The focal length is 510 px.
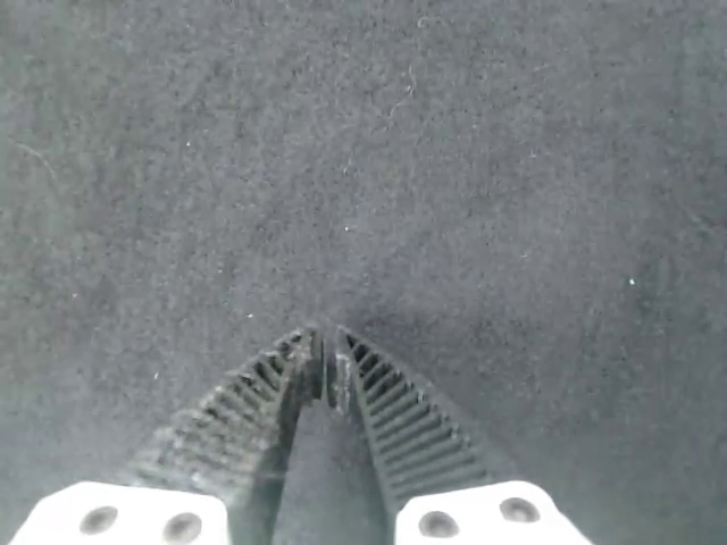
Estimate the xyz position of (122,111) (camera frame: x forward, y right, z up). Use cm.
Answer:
(14.2, -6.4, 4.2)

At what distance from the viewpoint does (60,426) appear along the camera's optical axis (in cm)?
13.6

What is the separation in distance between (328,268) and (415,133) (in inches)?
1.71

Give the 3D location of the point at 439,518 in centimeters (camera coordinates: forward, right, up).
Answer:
(7.4, 1.2, -3.6)

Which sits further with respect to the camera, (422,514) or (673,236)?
(673,236)

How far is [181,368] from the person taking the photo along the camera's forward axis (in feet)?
0.448

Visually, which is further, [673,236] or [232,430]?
[673,236]

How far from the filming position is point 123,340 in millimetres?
138

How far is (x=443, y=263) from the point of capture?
0.137m

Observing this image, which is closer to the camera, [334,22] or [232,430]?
[232,430]

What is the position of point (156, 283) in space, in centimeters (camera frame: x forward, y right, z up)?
(13.9, -5.4, -0.5)

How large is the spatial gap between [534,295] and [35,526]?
0.376ft

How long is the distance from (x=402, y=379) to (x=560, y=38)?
0.102 metres

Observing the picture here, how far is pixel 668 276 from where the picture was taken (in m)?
0.135

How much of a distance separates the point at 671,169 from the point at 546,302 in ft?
0.159

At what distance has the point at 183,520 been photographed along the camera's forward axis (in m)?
0.072

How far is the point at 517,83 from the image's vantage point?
0.459ft

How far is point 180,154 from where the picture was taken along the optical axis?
0.141 metres

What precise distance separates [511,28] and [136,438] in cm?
14.8

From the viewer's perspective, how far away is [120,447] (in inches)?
5.34

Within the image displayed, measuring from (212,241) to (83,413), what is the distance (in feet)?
0.185
